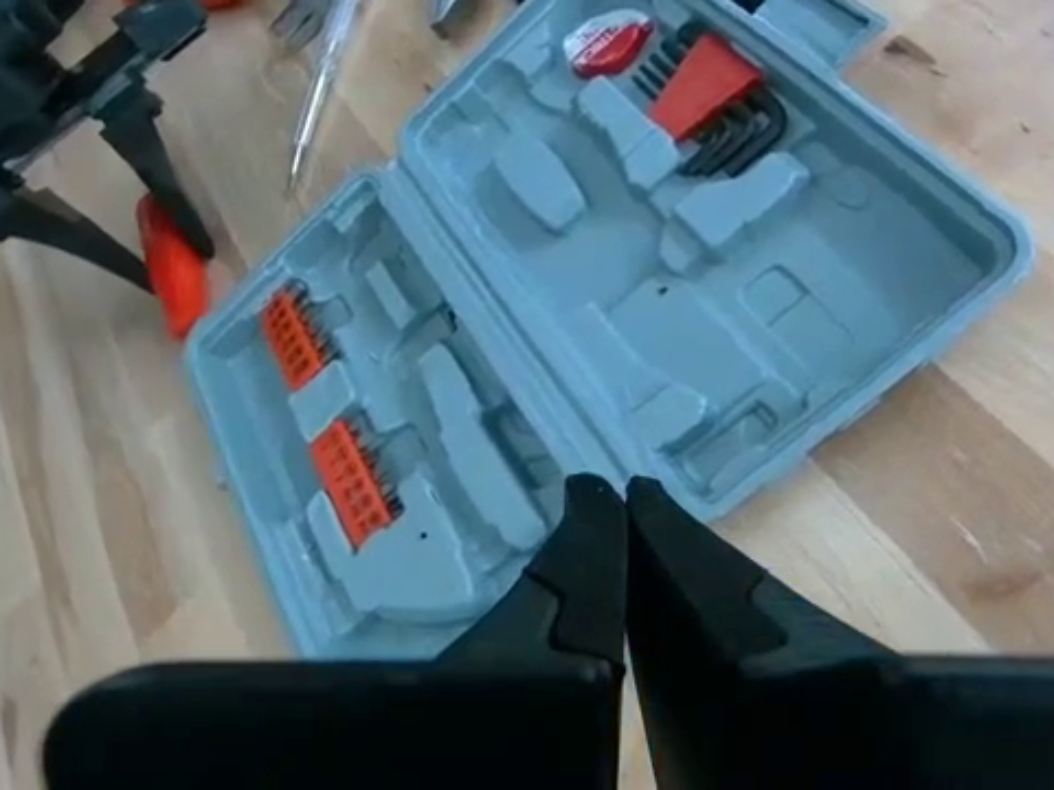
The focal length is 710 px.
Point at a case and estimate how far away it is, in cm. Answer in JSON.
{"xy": [591, 310], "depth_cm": 24.0}
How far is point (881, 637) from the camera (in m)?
0.190
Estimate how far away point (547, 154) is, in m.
0.266
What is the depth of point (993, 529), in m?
0.186
